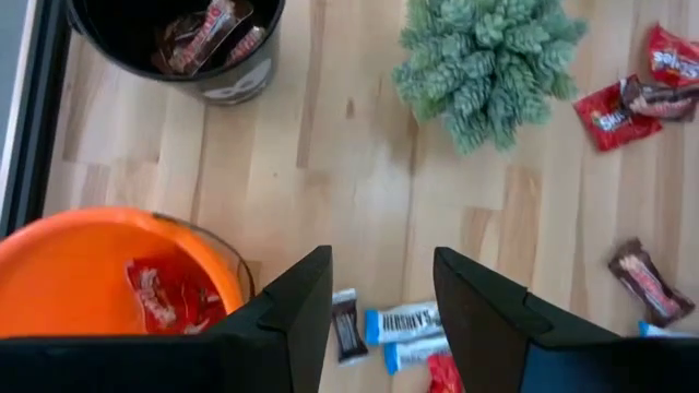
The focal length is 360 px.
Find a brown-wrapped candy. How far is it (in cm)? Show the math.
Location: (668, 305)
Edge pixels: (618, 250), (677, 319)
Size in pixels = sqrt((677 - 618)^2 + (319 - 250)^2) = 91 px
Actual size: about 9.1 cm
Distance = focal length * actual size / size in pixels = 360 * 9.1 / 91 = 36.0 cm
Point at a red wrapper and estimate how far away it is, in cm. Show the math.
Location: (617, 126)
Edge pixels: (604, 89), (630, 141)
Size in pixels = sqrt((630 - 604)^2 + (141 - 89)^2) = 58 px
Actual size: about 6.5 cm
Distance = focal length * actual size / size in pixels = 360 * 6.5 / 58 = 40.3 cm
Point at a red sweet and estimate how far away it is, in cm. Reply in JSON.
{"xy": [442, 359], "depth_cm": 34.4}
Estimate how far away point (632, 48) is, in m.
0.395
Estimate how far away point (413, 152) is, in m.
0.366
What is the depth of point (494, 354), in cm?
7.0
